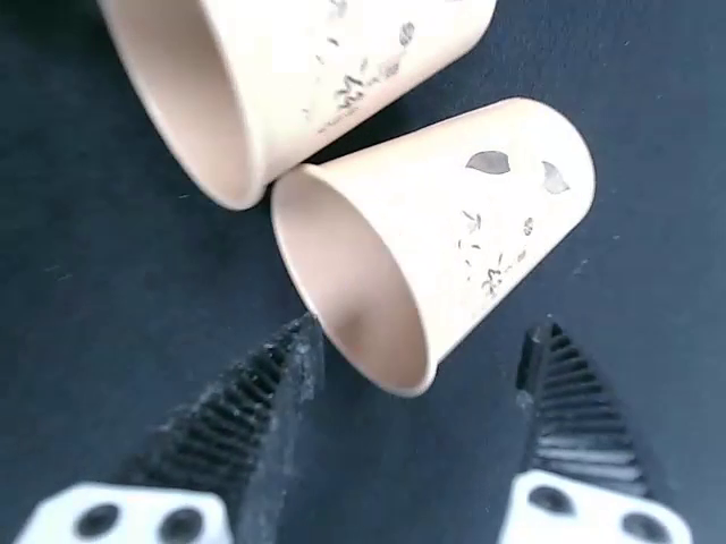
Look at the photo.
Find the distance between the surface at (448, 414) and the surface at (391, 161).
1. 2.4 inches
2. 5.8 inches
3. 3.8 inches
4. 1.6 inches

2. 5.8 inches

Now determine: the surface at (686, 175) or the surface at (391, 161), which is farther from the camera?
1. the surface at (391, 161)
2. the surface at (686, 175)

2. the surface at (686, 175)

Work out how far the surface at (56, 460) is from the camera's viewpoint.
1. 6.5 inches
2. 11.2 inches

1. 6.5 inches

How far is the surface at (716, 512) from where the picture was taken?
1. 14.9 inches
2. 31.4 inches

1. 14.9 inches

